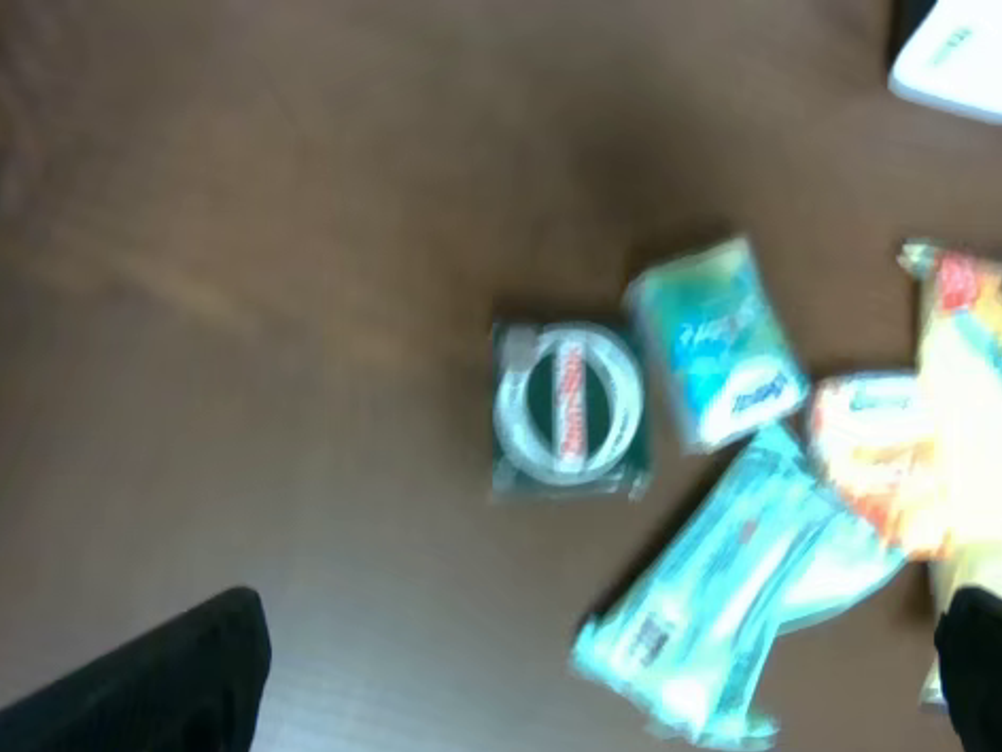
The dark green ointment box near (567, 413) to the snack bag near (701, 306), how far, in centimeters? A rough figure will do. 7 cm
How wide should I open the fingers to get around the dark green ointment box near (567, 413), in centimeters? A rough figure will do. 6 cm
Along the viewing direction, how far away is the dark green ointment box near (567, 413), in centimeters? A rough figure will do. 26 cm
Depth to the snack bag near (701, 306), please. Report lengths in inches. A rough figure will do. 11 in
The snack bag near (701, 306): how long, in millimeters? 73 mm
